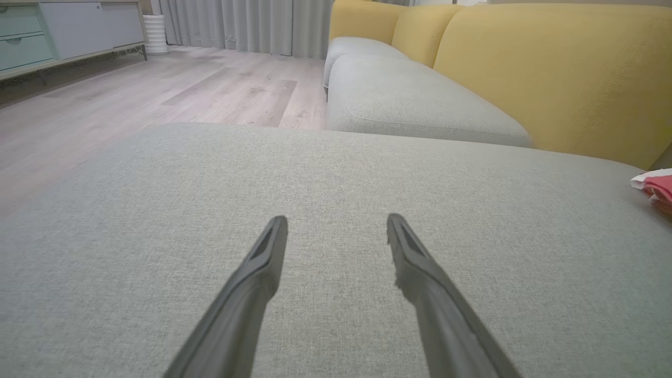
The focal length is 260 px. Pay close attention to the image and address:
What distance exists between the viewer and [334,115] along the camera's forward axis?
0.79 meters

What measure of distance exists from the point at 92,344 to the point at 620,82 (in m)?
0.99

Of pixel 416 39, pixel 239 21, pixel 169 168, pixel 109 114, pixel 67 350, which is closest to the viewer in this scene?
pixel 67 350

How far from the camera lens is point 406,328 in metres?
0.18

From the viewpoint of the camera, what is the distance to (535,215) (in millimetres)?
293

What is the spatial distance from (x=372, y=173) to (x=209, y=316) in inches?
11.44

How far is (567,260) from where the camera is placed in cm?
24.4

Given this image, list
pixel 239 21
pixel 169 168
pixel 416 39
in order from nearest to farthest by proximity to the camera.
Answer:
pixel 169 168 → pixel 416 39 → pixel 239 21

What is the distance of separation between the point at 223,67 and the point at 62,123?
1558mm

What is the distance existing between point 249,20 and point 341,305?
155.82 inches

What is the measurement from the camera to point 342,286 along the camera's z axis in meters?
0.20

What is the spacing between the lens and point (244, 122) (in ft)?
4.68

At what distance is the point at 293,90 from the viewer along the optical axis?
204.4 cm

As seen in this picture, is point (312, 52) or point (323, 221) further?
point (312, 52)

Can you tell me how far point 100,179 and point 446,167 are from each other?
0.44 m

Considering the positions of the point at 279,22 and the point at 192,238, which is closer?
the point at 192,238

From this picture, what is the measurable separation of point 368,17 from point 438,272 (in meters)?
3.04

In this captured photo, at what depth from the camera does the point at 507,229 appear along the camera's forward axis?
0.27 m

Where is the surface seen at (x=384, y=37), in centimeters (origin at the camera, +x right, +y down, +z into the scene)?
(47.9, -163.4, 255.1)

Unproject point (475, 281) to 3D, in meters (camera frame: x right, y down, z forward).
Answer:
(0.119, 0.070, 0.218)

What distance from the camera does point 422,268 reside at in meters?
0.08

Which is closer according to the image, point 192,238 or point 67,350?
point 67,350

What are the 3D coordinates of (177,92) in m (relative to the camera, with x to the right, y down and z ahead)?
(-1.094, -0.742, 1.733)
